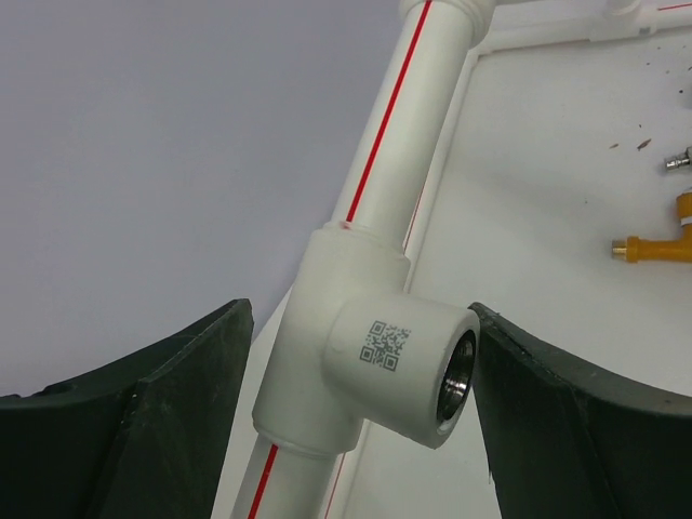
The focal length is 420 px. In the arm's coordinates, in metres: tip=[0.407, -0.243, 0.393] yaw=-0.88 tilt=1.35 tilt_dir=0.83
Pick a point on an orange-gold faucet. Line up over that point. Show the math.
Orange-gold faucet: at (650, 247)
Where the gripper would land: (354, 314)
Gap right in the image ≈ 0.122 m
Gap up in the image ≈ 0.138 m
Image right, in the arm's axes = (cos(yaw), sin(yaw)) = (cos(-0.88), sin(-0.88)) = (0.637, -0.771)
Image up, in the arm's axes = (-sin(yaw), cos(yaw)) = (0.771, 0.637)
Move = gap right · image right + gap up · image up = 0.122 · (0.637, -0.771) + 0.138 · (0.771, 0.637) = (0.184, -0.006) m
Target = tip + move = (0.407, -0.243) + (0.184, -0.006) = (0.591, -0.249) m
Distance to move = √(0.184² + (-0.006)²) = 0.184 m
Lined up to begin with (within 0.02 m)? 0.184 ≥ 0.02, so no
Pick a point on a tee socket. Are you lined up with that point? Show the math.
Tee socket: at (406, 368)
Where the gripper would land: (354, 314)
Gap right in the image ≈ 0.032 m
Gap up in the image ≈ -0.026 m
Image right, in the arm's axes = (cos(yaw), sin(yaw)) = (cos(-0.88), sin(-0.88)) = (0.637, -0.771)
Image up, in the arm's axes = (-sin(yaw), cos(yaw)) = (0.771, 0.637)
Move = gap right · image right + gap up · image up = 0.032 · (0.637, -0.771) + (-0.026) · (0.771, 0.637) = (0.000, -0.041) m
Target = tip + move = (0.407, -0.243) + (0.000, -0.041) = (0.407, -0.284) m
Distance to move = √(0.000² + (-0.041)²) = 0.041 m
Lined up (within 0.02 m)? 0.041 ≥ 0.02, so no
